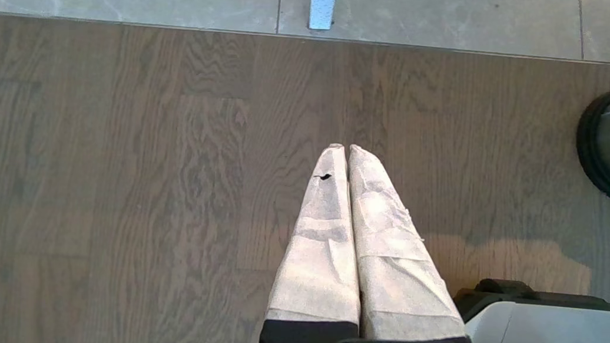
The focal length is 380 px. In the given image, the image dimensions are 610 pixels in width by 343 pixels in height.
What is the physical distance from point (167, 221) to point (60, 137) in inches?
9.87

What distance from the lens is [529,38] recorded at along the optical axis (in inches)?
29.80

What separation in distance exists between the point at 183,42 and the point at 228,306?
0.49 meters

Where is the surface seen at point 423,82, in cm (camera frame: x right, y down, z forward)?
(22.9, -17.2, 73.6)

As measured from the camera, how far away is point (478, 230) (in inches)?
27.41

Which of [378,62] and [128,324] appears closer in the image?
[128,324]

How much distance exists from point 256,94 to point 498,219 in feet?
1.66

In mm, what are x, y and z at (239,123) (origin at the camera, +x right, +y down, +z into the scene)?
(-120, -89, 712)

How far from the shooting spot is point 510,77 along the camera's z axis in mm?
743

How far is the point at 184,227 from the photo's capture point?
67.7 cm

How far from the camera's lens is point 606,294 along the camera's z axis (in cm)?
68.3

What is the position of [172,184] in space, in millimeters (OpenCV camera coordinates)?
(-238, 23, 689)

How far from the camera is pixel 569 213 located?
0.70 meters

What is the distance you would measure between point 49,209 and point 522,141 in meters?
0.88

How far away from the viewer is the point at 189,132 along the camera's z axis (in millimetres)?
705

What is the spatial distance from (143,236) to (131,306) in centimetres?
12.0

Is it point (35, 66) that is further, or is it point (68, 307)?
point (35, 66)

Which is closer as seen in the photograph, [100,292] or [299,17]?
[100,292]

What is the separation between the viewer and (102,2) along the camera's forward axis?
739 millimetres

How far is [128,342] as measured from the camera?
0.64 m

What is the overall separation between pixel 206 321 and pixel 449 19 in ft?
2.40
